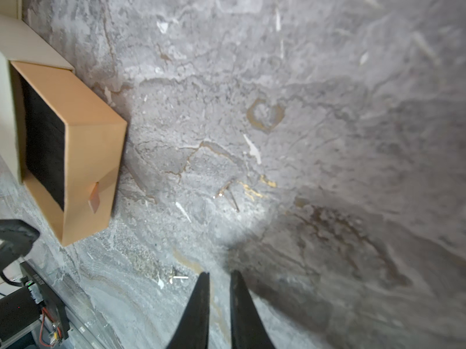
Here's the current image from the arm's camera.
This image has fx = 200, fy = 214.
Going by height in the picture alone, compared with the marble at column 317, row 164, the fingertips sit lower.
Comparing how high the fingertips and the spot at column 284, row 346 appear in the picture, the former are higher.
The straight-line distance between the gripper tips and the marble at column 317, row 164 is 68 mm.
